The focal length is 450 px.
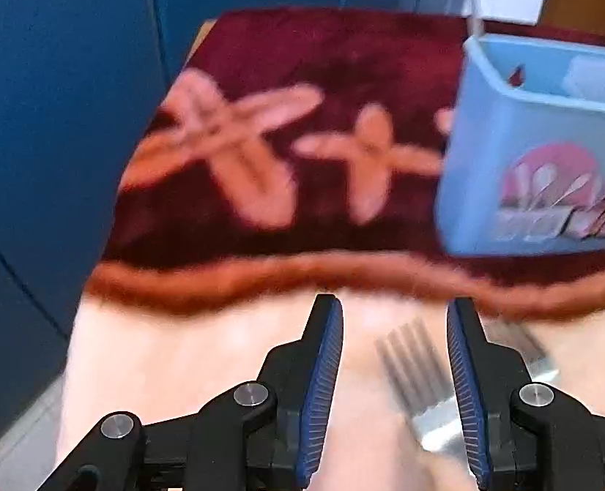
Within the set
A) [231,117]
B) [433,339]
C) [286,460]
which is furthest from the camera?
[231,117]

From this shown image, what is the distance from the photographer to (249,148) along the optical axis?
300 mm

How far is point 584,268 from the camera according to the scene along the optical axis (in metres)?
0.230

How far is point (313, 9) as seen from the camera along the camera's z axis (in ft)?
1.455

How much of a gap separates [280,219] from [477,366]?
0.188 m

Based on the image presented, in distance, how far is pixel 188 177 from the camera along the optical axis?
28.2 cm

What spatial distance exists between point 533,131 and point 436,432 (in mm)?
141

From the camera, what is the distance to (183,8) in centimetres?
62.2

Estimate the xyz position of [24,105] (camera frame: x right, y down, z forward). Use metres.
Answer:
(-0.385, -0.168, 0.506)

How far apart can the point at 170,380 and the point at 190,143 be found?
165 mm

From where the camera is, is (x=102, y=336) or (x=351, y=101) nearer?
(x=102, y=336)

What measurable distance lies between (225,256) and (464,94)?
0.153m

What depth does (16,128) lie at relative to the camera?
51.4 centimetres

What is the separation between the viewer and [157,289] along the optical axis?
0.234 metres

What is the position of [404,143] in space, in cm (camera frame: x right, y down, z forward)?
(7.0, -7.0, 30.1)

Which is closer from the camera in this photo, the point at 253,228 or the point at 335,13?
the point at 253,228

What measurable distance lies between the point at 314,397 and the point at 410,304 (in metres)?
0.146

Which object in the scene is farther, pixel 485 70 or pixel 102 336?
pixel 102 336

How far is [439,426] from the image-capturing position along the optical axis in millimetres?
183

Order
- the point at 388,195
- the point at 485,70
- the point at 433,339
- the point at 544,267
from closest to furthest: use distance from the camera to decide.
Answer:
1. the point at 485,70
2. the point at 433,339
3. the point at 544,267
4. the point at 388,195

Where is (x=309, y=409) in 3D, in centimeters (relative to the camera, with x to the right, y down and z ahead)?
(0.0, 3.1, 8.2)

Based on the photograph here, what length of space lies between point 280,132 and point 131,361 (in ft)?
0.602

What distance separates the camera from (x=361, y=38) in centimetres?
39.9
